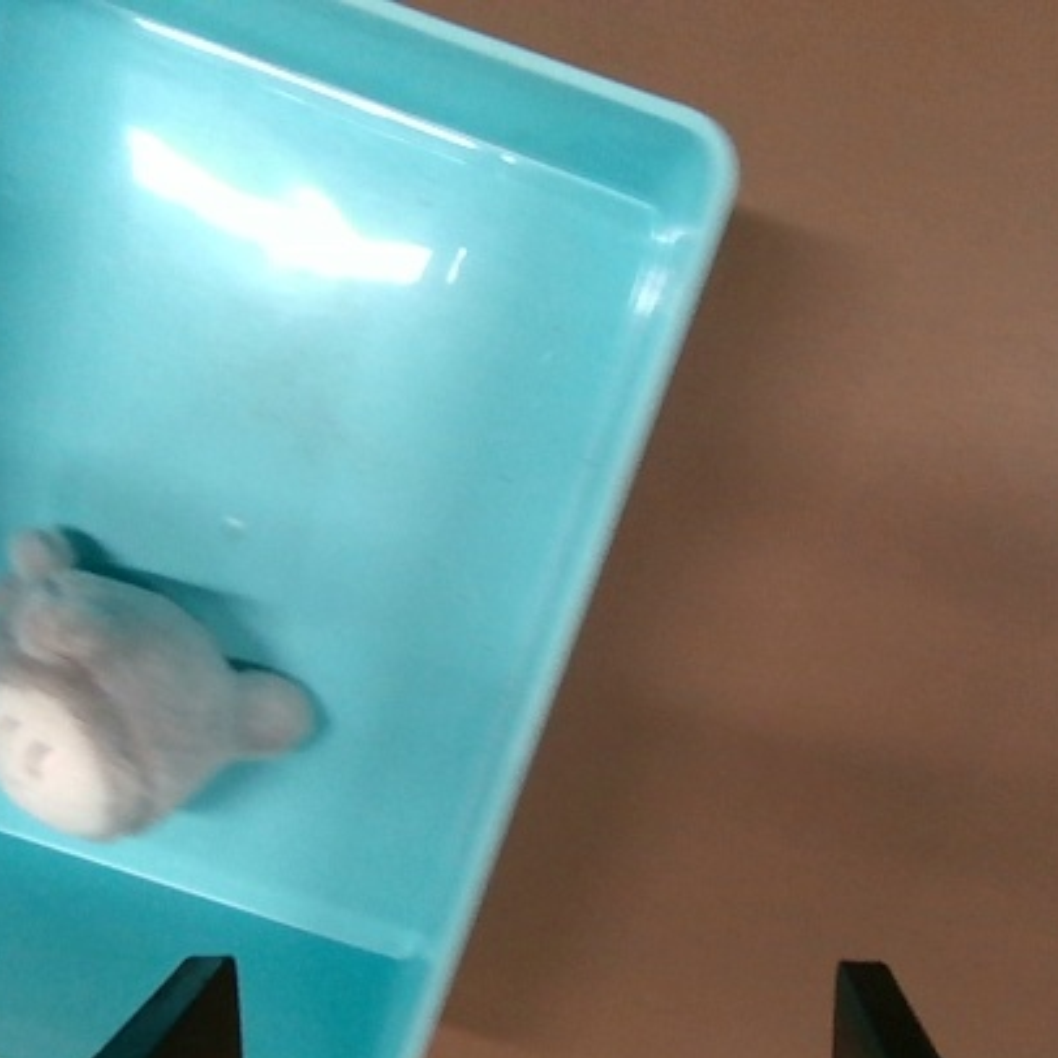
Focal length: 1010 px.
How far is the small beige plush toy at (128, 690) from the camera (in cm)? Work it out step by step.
Actual size ≈ 7.9 cm
Edges: (43, 822), (181, 611)
Size in pixels = √((181 − 43)² + (822 − 611)²) = 252 px
Depth = focal length × actual size ÷ size in pixels = 1010 × 7.9 ÷ 252 = 31.7 cm
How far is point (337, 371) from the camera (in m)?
0.343
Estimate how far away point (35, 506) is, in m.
0.359
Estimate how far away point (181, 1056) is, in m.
0.131
